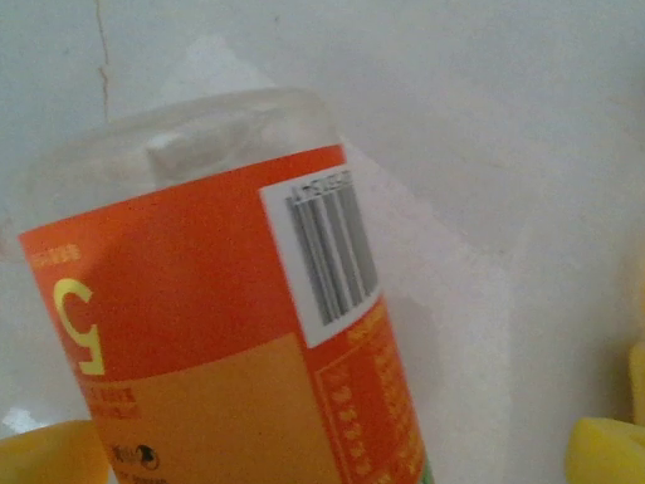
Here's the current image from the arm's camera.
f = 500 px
depth reading for the orange-labelled bottle at pixel (239, 362): 6.9 centimeters.
measured depth of the surface at (179, 360): 6.8 centimeters.
distance between the surface at (3, 22) and the orange-labelled bottle at pixel (239, 362): 10.5 centimeters.
d(the surface at (208, 366), the surface at (179, 360)): 0.4 centimeters.
3D distance between the surface at (165, 116) and the surface at (619, 45): 12.6 centimeters.
